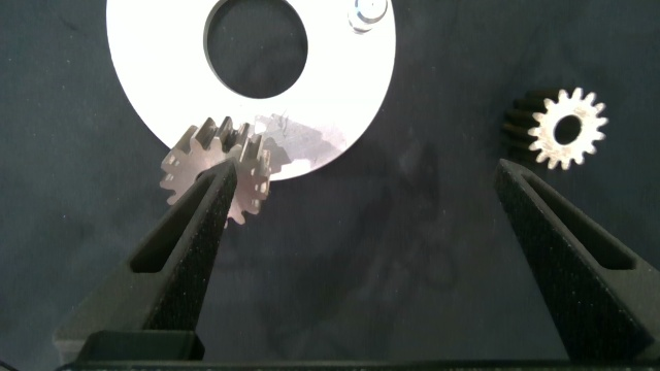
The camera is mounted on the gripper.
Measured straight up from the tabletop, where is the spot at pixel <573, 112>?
2.5 cm

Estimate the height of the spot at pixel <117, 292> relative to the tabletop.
12.1 cm

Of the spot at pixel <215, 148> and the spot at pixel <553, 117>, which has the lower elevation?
the spot at pixel <553, 117>

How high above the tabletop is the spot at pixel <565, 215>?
10.2 cm

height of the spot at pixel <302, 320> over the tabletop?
0.0 cm

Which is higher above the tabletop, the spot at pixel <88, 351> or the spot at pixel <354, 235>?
the spot at pixel <88, 351>

